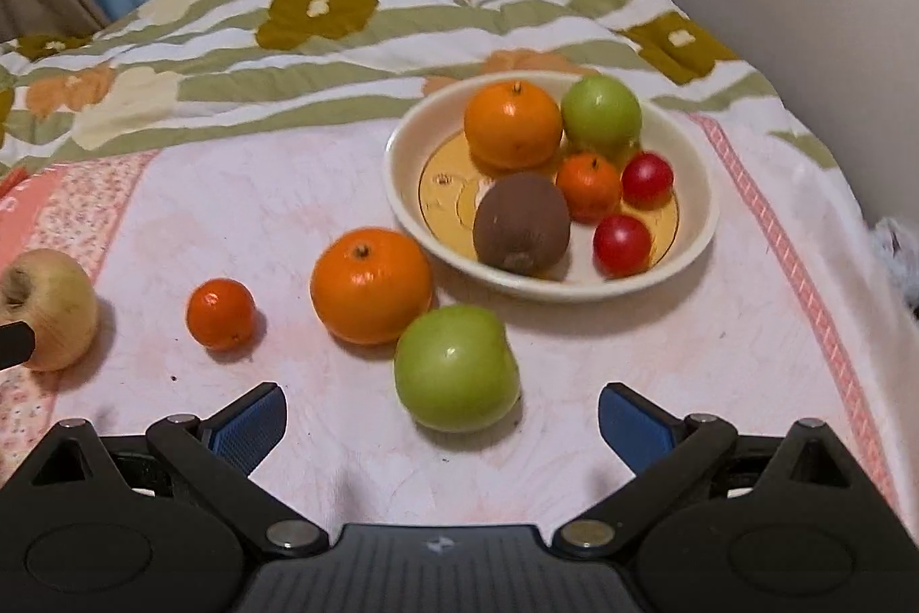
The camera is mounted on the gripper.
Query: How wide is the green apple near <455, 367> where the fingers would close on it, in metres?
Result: About 0.048 metres.
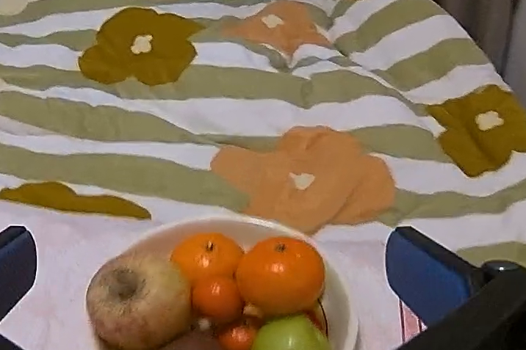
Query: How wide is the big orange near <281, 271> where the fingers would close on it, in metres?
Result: About 0.058 metres.
